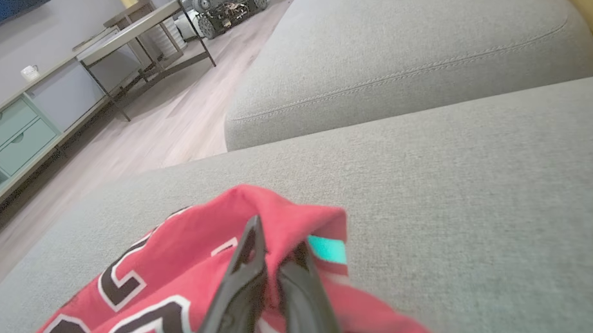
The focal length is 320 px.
<question>Am I right that the spot at (65,243) is closer to the camera than the spot at (505,6), or not? Reply YES or NO.</question>
<answer>YES.</answer>
<question>Based on this photo, what's the distance between the spot at (67,171) and the spot at (78,26)? Roughly is fine. Spell it out.</question>
<answer>Five feet.</answer>
<question>Can the camera see the garment right now? Reply YES or NO.</question>
<answer>YES.</answer>
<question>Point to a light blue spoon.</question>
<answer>Not found.</answer>
